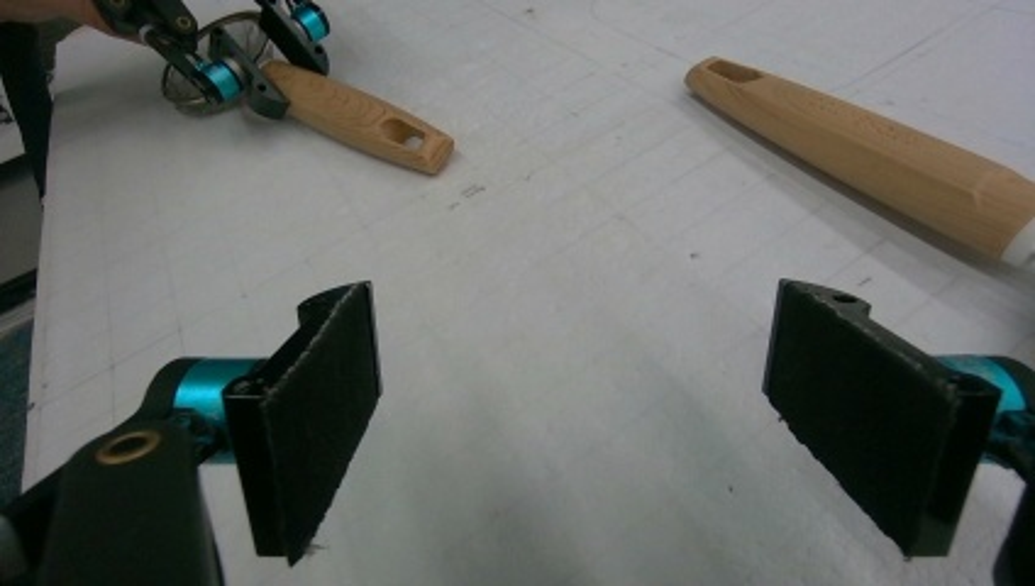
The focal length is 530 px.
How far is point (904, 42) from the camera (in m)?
0.204
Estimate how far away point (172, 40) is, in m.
0.226
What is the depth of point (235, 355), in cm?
17.1
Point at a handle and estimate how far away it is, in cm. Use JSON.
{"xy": [355, 115], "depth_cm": 22.0}
